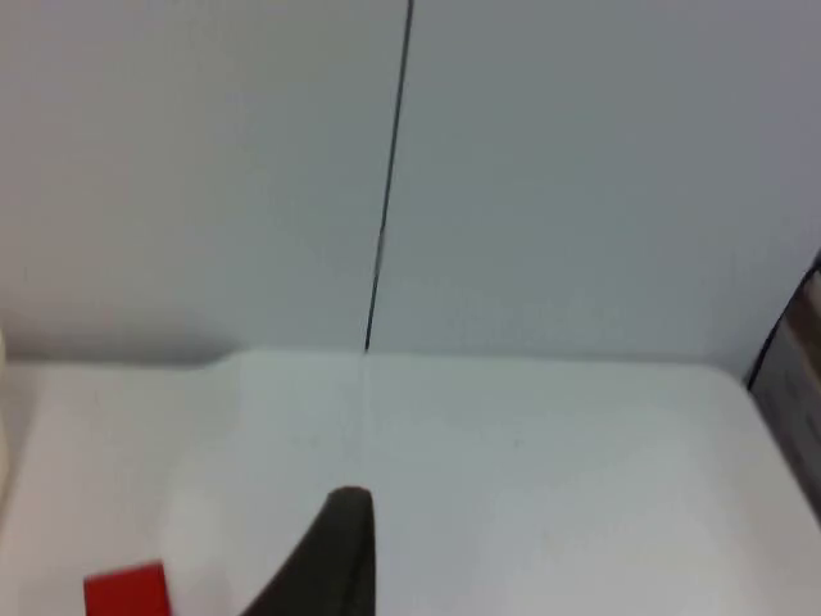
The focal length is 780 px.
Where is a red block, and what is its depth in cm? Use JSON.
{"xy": [126, 593], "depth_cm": 48.2}
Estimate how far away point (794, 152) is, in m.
0.618
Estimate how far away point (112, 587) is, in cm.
48.5
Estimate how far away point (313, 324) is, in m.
0.714
